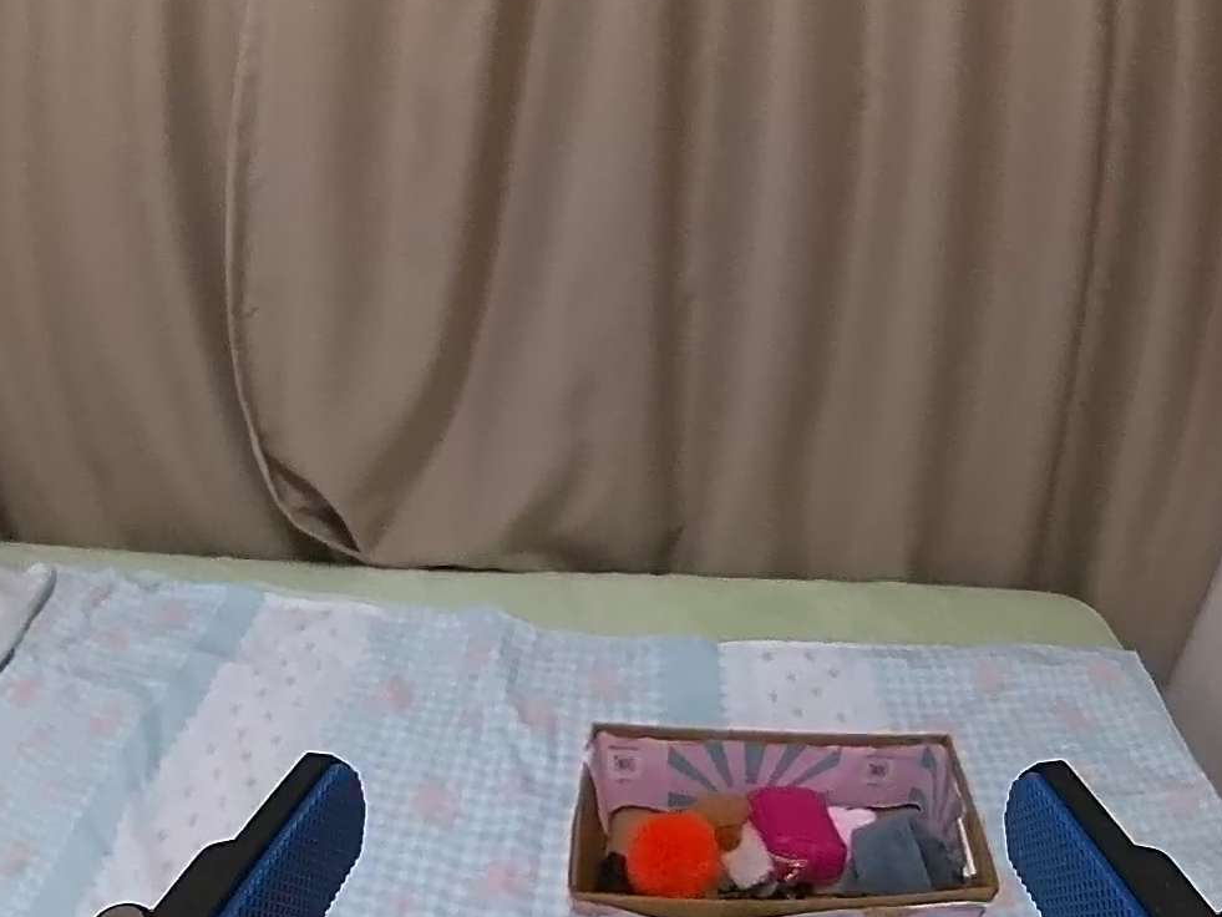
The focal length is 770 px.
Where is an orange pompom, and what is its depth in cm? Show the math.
Location: (670, 854)
Opposite edges: (625, 854), (720, 854)
Span in pixels = 720 - 625 = 95 px
True span: about 7.2 cm
Depth = focal length * true span / span in pixels = 770 * 7.2 / 95 = 58.4 cm
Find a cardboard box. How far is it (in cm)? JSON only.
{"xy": [663, 770], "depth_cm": 65.3}
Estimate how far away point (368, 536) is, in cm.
96.7
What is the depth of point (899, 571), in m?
1.056
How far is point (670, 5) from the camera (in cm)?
69.0
